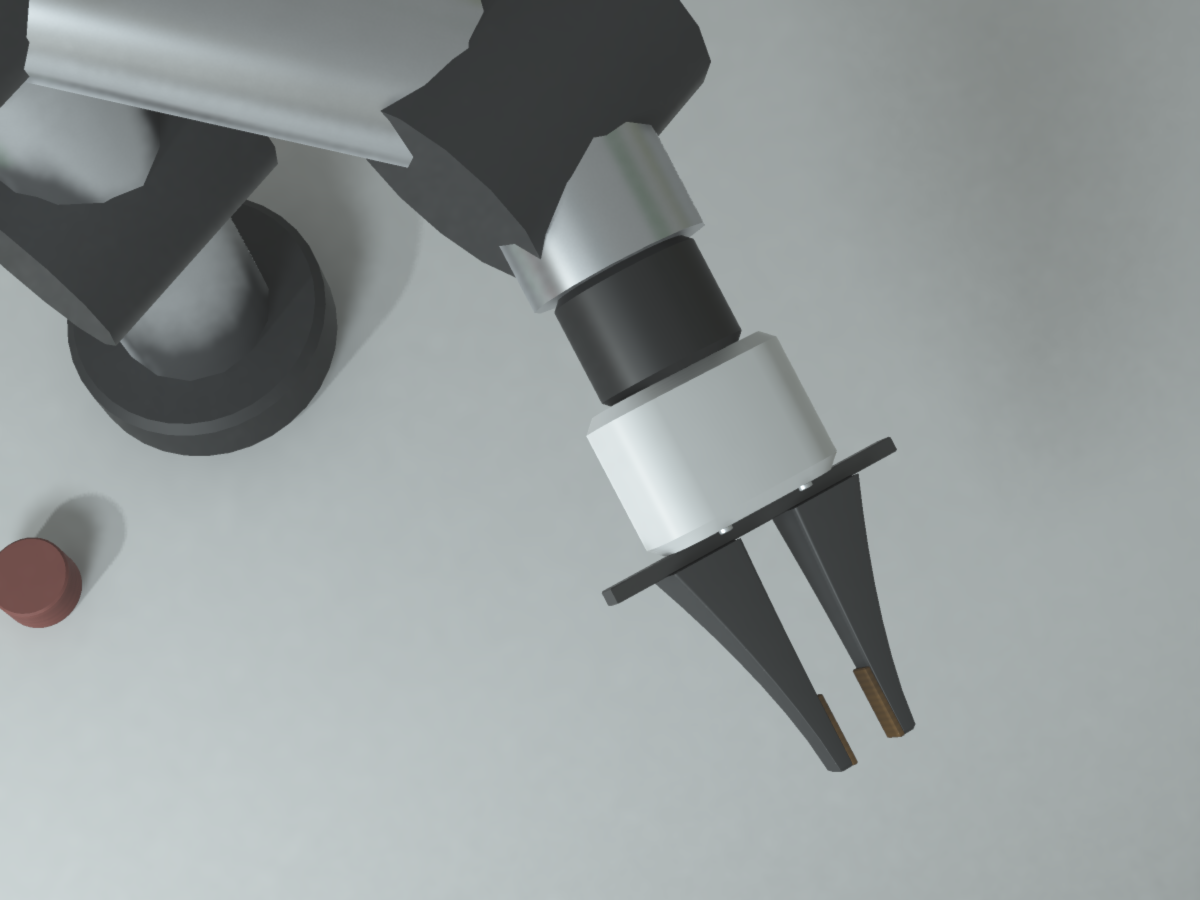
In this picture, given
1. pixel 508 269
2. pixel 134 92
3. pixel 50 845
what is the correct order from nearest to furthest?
1. pixel 134 92
2. pixel 508 269
3. pixel 50 845

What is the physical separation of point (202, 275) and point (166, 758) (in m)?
0.212

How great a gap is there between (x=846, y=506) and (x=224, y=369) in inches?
12.41

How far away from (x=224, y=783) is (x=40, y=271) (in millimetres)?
245

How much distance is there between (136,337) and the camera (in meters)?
0.905

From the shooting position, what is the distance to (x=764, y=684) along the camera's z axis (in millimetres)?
758

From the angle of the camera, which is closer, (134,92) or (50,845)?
(134,92)

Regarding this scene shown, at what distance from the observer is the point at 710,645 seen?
3.027 feet

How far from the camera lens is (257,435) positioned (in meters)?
0.959

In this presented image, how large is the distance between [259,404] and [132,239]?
15.4 centimetres

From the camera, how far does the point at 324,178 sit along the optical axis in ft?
3.324

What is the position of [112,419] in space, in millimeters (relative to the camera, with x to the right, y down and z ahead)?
(-221, -14, 974)

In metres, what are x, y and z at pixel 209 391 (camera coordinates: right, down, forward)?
(-0.171, -0.026, 0.943)

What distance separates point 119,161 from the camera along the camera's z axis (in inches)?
30.73

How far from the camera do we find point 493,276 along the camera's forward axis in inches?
38.95

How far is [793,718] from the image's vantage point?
75.9 centimetres

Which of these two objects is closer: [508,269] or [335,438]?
[508,269]

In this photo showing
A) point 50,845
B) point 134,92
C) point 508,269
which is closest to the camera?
point 134,92

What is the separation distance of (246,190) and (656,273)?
0.193m

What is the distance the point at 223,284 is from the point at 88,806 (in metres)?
0.232

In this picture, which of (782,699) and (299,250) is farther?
(299,250)

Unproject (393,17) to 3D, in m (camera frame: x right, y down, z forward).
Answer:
(-0.069, -0.144, 0.718)

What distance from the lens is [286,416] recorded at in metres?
0.961
